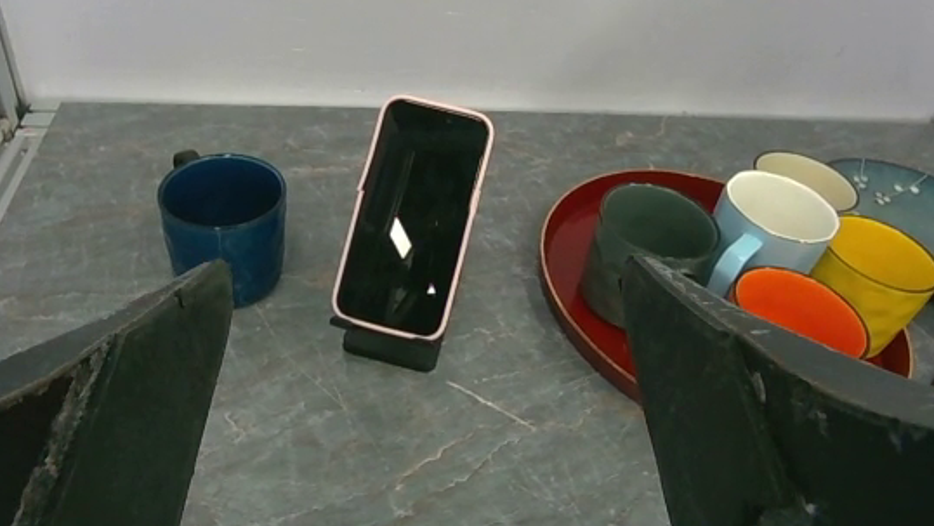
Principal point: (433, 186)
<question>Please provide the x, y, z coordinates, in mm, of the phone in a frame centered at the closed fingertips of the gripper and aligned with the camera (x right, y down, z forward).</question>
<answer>-1, -43, 289</answer>
